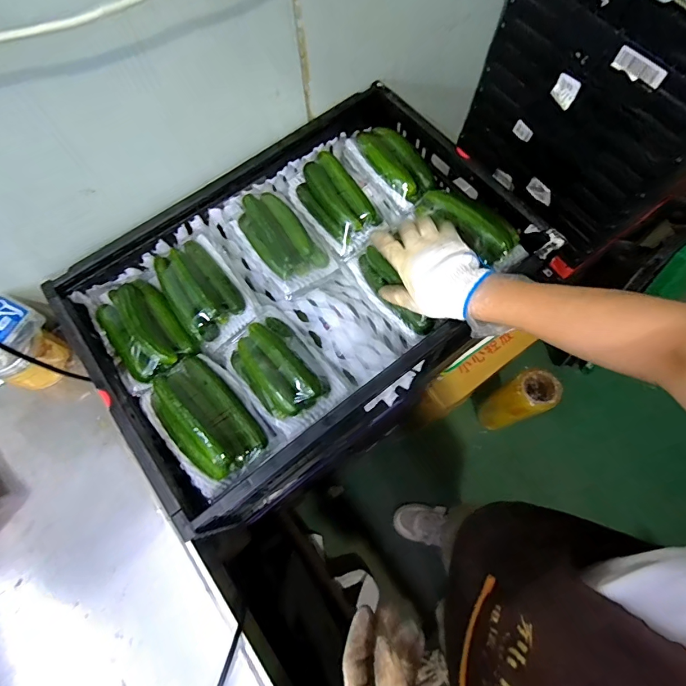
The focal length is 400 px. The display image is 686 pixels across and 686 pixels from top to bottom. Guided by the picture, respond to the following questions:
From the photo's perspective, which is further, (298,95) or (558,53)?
(558,53)

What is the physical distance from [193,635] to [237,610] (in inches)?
15.97

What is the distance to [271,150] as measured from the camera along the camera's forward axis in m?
0.61

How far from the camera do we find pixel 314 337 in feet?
1.90

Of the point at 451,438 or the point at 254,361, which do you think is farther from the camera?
the point at 451,438

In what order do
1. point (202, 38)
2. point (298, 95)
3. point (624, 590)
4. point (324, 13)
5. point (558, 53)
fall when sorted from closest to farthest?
1. point (624, 590)
2. point (202, 38)
3. point (324, 13)
4. point (298, 95)
5. point (558, 53)

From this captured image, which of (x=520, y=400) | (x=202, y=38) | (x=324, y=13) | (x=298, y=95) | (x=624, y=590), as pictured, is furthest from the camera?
(x=520, y=400)

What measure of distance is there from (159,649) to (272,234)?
75.2 centimetres

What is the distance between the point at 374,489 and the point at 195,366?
916 millimetres

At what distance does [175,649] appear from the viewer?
0.74 m

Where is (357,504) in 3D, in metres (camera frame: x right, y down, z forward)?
(0.047, 0.507, 1.263)

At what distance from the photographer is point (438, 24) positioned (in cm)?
65.8

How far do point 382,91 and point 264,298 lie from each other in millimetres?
379

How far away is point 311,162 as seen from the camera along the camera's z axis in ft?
2.03

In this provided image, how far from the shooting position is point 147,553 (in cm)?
77.0

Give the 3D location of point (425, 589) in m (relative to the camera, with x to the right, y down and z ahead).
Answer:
(0.239, 0.713, 1.166)

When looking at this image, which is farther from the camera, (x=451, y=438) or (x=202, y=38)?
(x=451, y=438)

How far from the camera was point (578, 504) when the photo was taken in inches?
46.51

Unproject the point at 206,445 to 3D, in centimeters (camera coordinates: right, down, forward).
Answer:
(-15.9, 11.9, 47.0)

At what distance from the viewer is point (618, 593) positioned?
24.1cm

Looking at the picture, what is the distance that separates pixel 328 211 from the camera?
607 millimetres

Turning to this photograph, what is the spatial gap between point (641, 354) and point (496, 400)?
799 mm

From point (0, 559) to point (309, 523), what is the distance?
2.740ft
